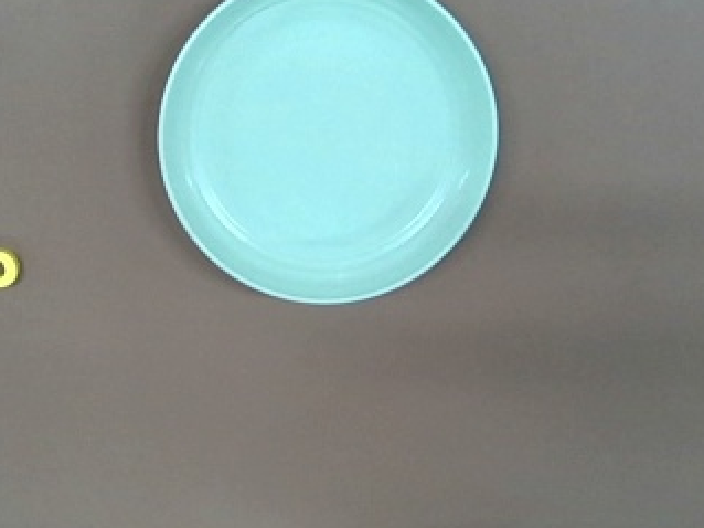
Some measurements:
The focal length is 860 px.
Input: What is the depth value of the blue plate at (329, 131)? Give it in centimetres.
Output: 51.7 centimetres
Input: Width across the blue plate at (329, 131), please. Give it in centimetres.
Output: 19.8 centimetres
